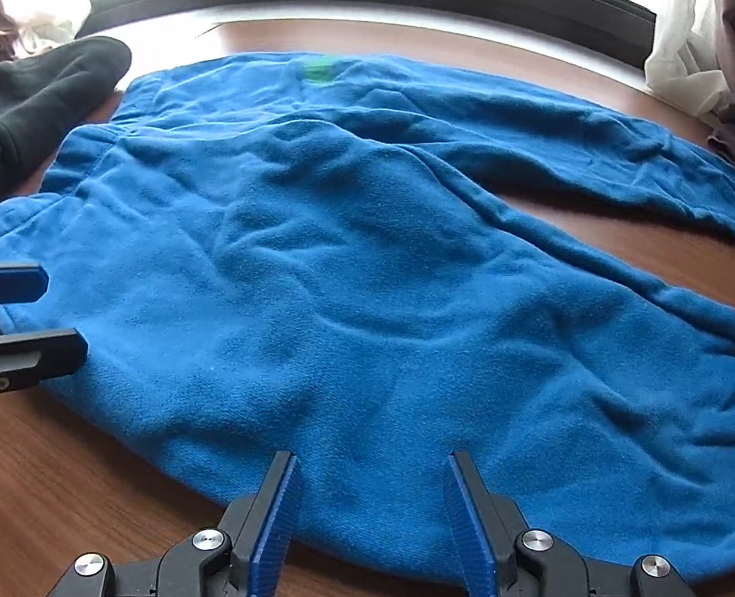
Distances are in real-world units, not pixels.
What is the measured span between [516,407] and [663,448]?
0.062 metres

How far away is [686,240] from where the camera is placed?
20.5 centimetres

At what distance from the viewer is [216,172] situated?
18.8 cm

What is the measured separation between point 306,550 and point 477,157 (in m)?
0.190

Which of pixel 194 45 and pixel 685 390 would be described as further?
pixel 194 45

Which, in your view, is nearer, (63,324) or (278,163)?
(63,324)

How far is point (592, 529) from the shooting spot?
0.101m

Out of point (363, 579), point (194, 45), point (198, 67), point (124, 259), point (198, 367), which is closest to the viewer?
point (363, 579)

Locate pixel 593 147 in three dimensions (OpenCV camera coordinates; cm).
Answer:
(14.8, -10.4, 23.6)

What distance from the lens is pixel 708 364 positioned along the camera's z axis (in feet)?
0.459

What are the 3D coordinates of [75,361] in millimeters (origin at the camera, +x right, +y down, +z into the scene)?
(-102, 19, 119)

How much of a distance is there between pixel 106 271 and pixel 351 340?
114 mm

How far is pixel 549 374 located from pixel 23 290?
20.5 centimetres

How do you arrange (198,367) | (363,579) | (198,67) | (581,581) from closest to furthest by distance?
(581,581) < (363,579) < (198,367) < (198,67)

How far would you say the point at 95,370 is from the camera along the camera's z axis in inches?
4.86

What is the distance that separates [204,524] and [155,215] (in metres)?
0.136

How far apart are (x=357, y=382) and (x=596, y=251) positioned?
0.126 m

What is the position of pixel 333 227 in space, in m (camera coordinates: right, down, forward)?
(-0.014, -0.029, 0.168)

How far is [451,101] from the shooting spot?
0.240 metres

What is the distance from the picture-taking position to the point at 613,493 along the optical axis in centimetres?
10.7

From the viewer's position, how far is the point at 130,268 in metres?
0.159

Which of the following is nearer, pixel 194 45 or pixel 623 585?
pixel 623 585

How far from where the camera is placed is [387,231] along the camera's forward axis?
6.48 inches
